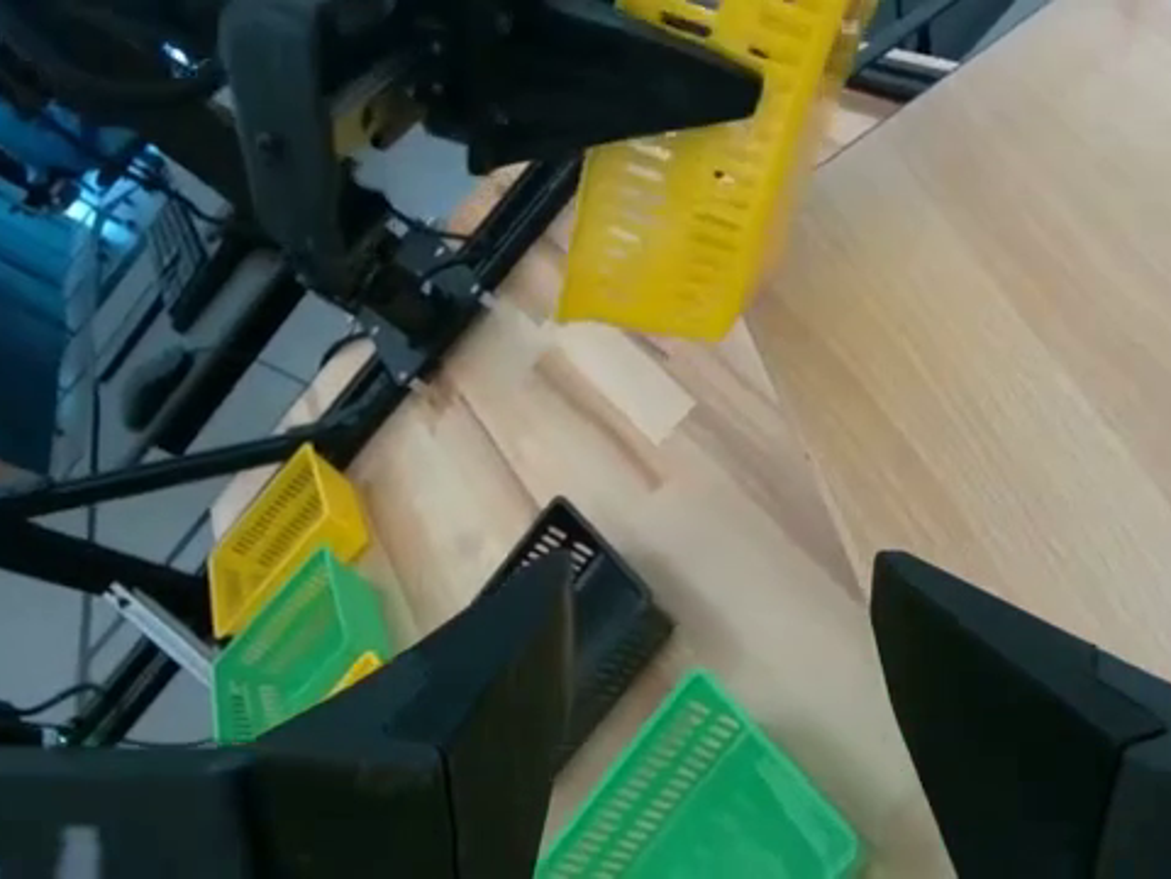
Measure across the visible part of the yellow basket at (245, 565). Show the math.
Real size: about 16.6 cm
Edge pixels: (213, 617), (348, 482)
Apparent size = sqrt((348 - 213)^2 + (617 - 482)^2) = 191 px
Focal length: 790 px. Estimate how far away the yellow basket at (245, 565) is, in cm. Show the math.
Distance = focal length * real size / apparent size = 790 * 16.6 / 191 = 68.7 cm
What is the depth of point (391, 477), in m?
0.724
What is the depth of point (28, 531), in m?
0.649
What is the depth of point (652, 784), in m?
0.400
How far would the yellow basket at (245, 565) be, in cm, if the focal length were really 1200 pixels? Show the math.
Distance = focal length * real size / apparent size = 1200 * 16.6 / 191 = 104.3 cm
